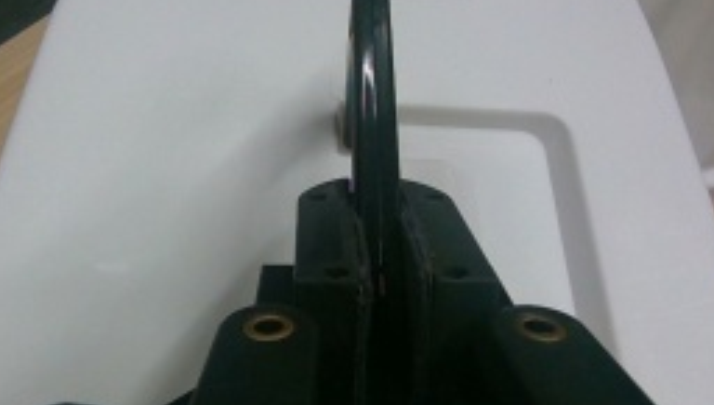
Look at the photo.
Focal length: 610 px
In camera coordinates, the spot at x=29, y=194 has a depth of 6.6 in.
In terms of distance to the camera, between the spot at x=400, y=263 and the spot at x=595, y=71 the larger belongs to the spot at x=595, y=71.
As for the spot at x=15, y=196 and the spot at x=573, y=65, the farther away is the spot at x=573, y=65.
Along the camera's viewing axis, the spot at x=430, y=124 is 7.9 in out.
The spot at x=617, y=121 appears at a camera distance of 7.8 in.
